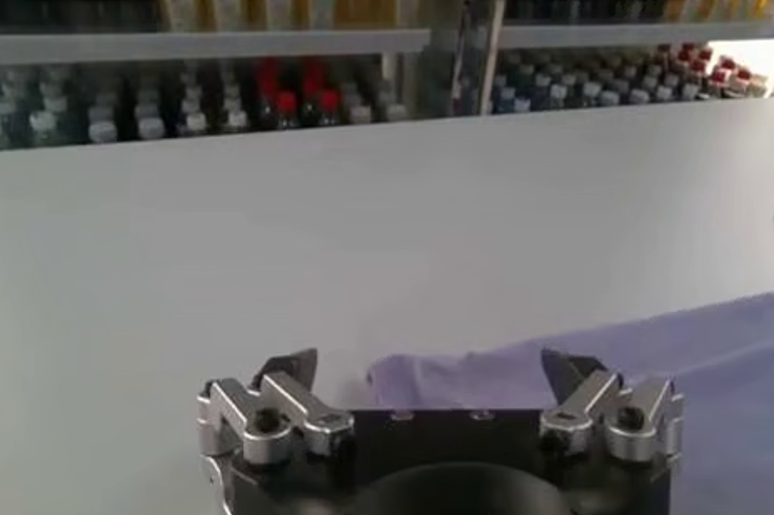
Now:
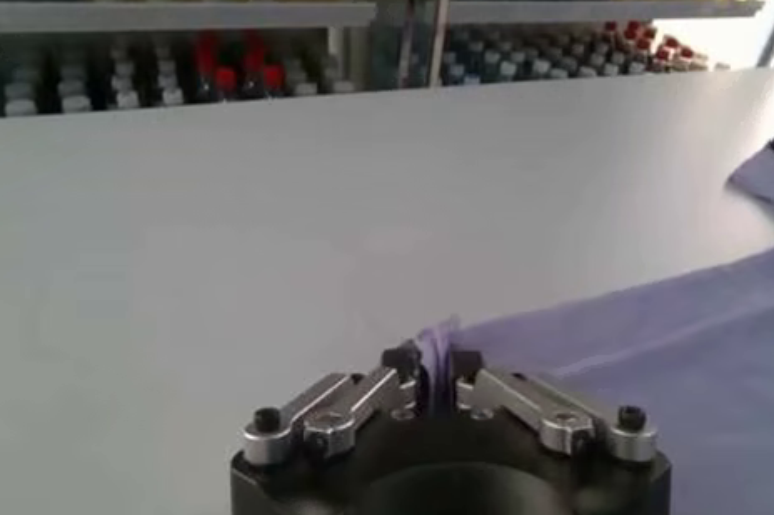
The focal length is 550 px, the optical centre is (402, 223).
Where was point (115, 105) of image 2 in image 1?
[185, 127]
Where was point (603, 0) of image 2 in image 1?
[655, 23]
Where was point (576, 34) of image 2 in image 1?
[628, 56]
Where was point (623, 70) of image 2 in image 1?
[675, 93]
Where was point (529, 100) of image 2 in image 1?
[580, 127]
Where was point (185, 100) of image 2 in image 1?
[248, 123]
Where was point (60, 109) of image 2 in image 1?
[137, 130]
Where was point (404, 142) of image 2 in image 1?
[461, 168]
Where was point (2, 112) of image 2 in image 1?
[85, 133]
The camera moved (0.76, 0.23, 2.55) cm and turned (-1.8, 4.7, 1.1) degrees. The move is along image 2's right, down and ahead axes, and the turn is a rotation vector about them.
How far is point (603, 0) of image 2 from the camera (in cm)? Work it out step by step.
Match in image 1: (655, 23)
Lens distortion: small
Corrected for the turn = (655, 23) rotated by (1.8, -4.7, -1.1) degrees = (601, 6)
Shift in y = 6 - 0 = 6 px, too small to triangulate
Depth by eye: about 107.0 cm
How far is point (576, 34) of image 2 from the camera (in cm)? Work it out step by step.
Match in image 1: (628, 56)
Lens distortion: small
Corrected for the turn = (628, 56) rotated by (1.8, -4.7, -1.1) degrees = (576, 38)
Shift in y = 38 - 34 = 4 px, too small to triangulate
Depth by eye: about 135.4 cm
